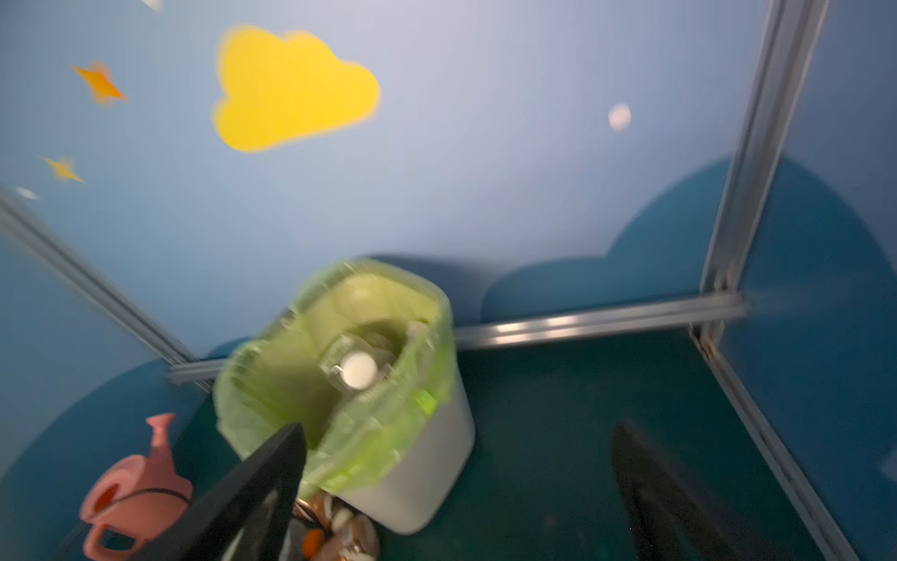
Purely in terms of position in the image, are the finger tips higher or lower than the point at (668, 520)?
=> In the image, the finger tips appear higher than the point at (668, 520).
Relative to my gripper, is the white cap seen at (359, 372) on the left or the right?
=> To center on the white cap seen at (359, 372), the arm must translate left.
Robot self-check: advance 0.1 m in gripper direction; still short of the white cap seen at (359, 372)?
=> Yes.
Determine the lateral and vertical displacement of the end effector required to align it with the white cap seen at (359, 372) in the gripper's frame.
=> The in-plane displacement from the gripper axis to the white cap seen at (359, 372) amounts to 0.117 m to the left and 0.226 m down.
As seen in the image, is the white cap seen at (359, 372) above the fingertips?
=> Yes.
